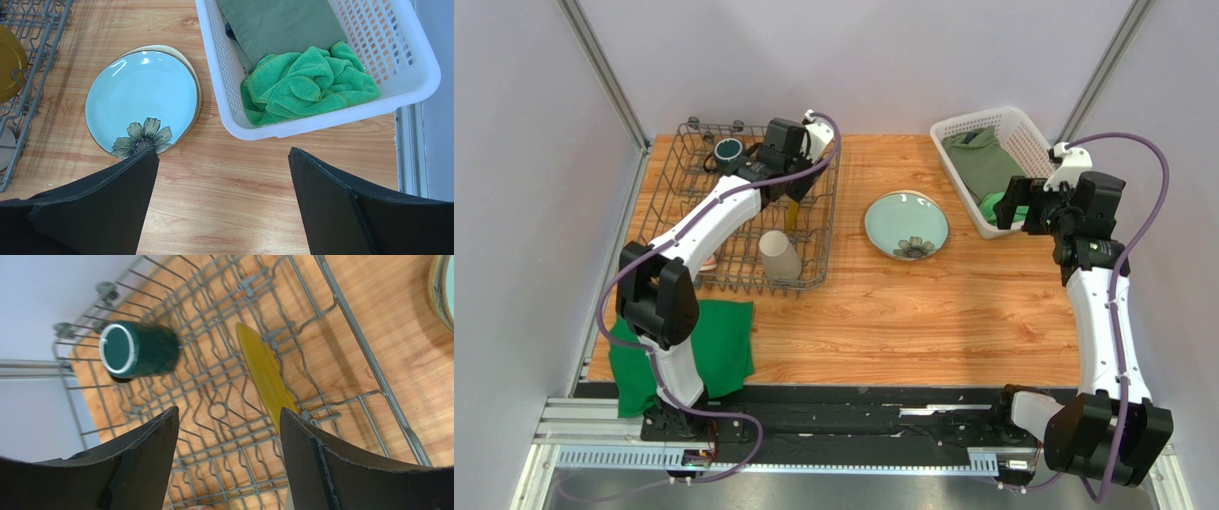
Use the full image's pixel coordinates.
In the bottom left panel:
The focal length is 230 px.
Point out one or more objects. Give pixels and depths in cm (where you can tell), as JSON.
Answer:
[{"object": "mug", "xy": [141, 350], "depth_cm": 31.9}, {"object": "yellow plate", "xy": [266, 377]}]

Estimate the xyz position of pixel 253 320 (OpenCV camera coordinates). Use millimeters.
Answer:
(33, -94, 335)

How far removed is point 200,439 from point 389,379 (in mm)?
282

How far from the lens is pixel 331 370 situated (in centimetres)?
29.5

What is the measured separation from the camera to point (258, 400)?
342 mm

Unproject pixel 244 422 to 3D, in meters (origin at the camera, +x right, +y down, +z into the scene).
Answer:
(0.022, 0.058, 0.351)

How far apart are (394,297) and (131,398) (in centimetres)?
44.7

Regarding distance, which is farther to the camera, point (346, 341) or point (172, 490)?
point (172, 490)

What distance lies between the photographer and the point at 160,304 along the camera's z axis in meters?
0.403

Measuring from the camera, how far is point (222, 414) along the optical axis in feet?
1.206

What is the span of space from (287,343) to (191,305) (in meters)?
0.173

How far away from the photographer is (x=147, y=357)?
0.332 meters

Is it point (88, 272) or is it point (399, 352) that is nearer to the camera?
point (399, 352)

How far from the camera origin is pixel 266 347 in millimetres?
299

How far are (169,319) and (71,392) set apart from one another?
0.351 m

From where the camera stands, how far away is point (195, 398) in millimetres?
389

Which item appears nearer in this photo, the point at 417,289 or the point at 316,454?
the point at 316,454

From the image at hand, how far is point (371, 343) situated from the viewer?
0.274 m
